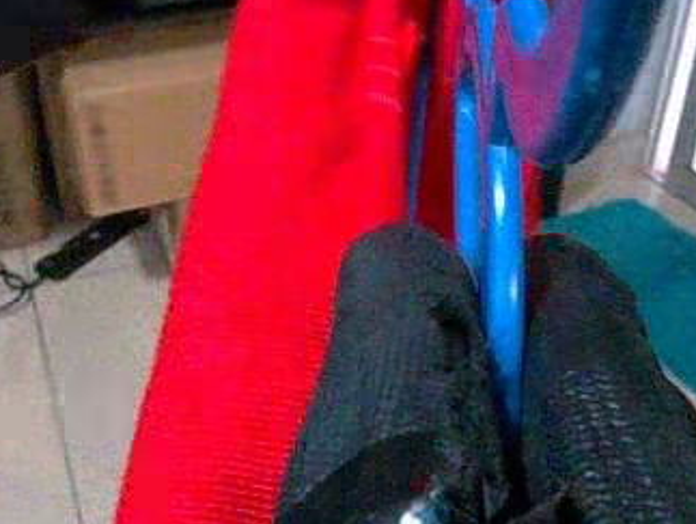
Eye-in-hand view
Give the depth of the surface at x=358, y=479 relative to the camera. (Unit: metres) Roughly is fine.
0.06 m.
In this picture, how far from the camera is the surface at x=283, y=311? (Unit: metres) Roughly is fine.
0.12 m.
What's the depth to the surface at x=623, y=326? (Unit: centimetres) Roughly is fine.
7 cm.
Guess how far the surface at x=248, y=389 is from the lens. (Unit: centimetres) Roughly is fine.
11 cm.
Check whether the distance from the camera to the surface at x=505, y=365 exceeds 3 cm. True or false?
True.
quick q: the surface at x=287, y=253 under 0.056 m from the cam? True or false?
False.
